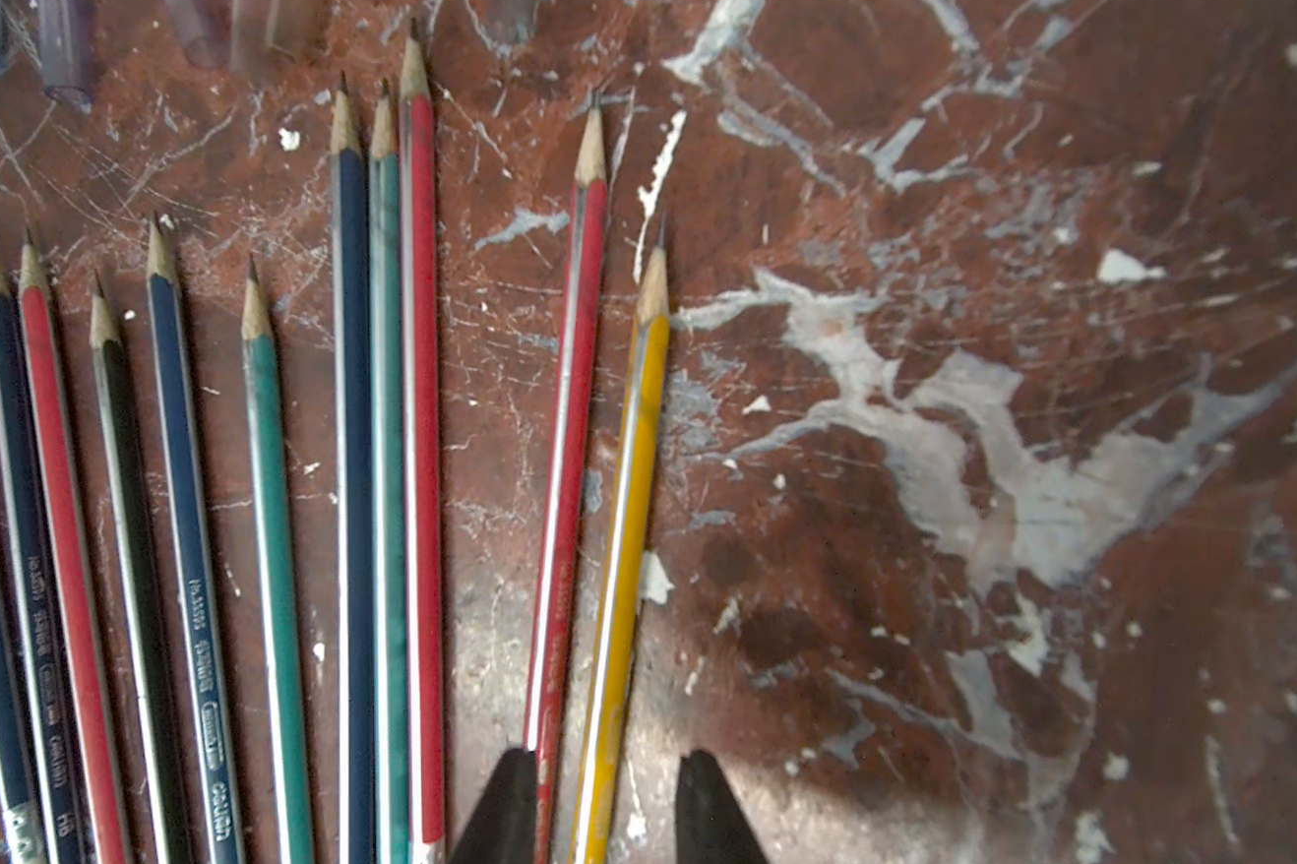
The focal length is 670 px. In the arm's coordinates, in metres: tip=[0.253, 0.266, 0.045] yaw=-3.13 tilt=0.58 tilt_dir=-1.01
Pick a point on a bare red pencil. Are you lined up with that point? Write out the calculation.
Bare red pencil: at (416, 101)
Where the gripper would land: (667, 681)
Offset right in the picture ≈ -0.054 m
Offset up in the picture ≈ 0.111 m
Picture right, in the arm's axes = (cos(yaw), sin(yaw)) = (cos(-3.13), sin(-3.13)) = (-1.000, -0.012)
Picture up, in the arm's axes = (-sin(yaw), cos(yaw)) = (0.012, -1.000)
Move = offset right × picture right + offset up × picture up = -0.054 × (-1.000, -0.012) + 0.111 × (0.012, -1.000) = (0.055, -0.110) m
New position = tip + move = (0.253, 0.266) + (0.055, -0.110) = (0.308, 0.156) m
Distance to move = √(0.055² + (-0.110)²) = 0.123 m
Lined up (within 0.02 m)? 0.123 ≥ 0.02, so no
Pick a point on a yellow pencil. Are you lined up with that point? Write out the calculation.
Yellow pencil: at (599, 761)
Where the gripper would land: (667, 681)
Offset right in the picture ≈ -0.013 m
Offset up in the picture ≈ -0.016 m
Picture right, in the arm's axes = (cos(yaw), sin(yaw)) = (cos(-3.13), sin(-3.13)) = (-1.000, -0.012)
Picture up, in the arm's axes = (-sin(yaw), cos(yaw)) = (0.012, -1.000)
Move = offset right × picture right + offset up × picture up = -0.013 × (-1.000, -0.012) + (-0.016) × (0.012, -1.000) = (0.013, 0.016) m
New position = tip + move = (0.253, 0.266) + (0.013, 0.016) = (0.266, 0.282) m
Distance to move = √(0.013² + 0.016²) = 0.021 m
Lined up (within 0.02 m)? 0.021 ≥ 0.02, so no
